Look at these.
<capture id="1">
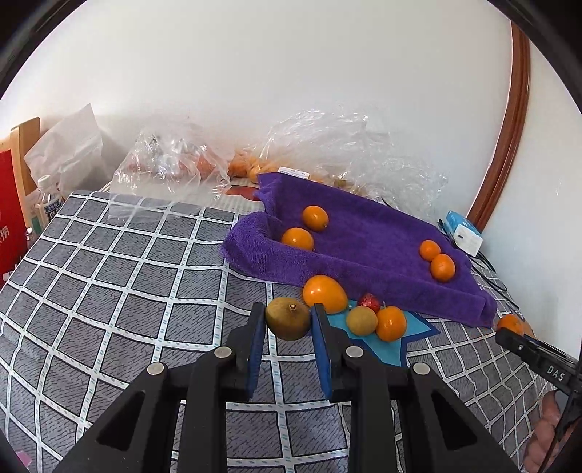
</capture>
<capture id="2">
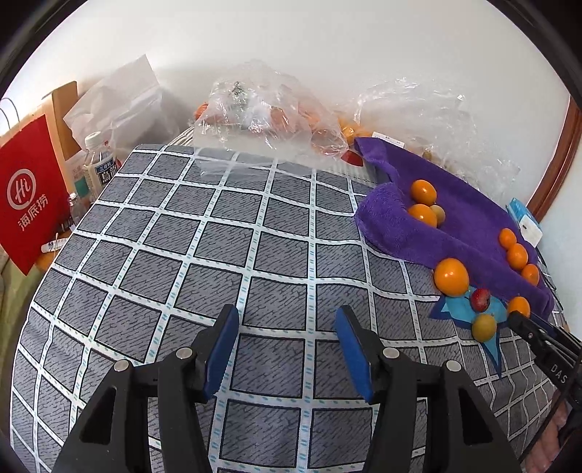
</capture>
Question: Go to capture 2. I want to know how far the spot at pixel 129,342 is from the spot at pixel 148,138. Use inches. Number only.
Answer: 15.3

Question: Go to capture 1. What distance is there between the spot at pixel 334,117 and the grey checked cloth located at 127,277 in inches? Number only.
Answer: 15.5

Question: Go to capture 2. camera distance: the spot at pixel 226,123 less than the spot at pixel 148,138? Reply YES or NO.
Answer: YES

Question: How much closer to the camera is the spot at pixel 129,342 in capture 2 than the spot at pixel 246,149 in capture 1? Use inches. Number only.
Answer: 12.0

